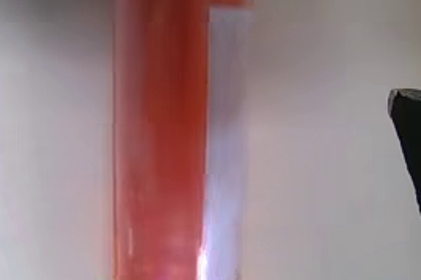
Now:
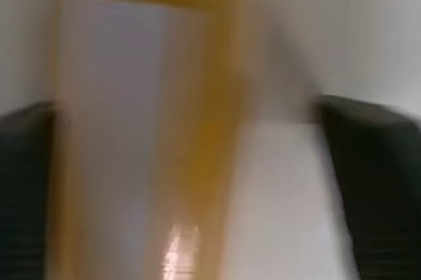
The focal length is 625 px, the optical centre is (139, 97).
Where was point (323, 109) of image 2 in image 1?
on the gripper
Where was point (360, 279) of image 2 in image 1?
on the gripper
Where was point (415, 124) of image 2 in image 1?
on the gripper
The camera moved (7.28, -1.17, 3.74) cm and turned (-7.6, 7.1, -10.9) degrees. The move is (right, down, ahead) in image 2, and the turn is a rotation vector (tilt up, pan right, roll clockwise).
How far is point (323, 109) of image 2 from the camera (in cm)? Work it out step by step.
Match in image 1: it moves with the camera, so can't triangulate
Depth by eye ≈ 10.1 cm
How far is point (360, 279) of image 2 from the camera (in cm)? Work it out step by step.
Match in image 1: it moves with the camera, so can't triangulate
Depth by eye ≈ 9.2 cm
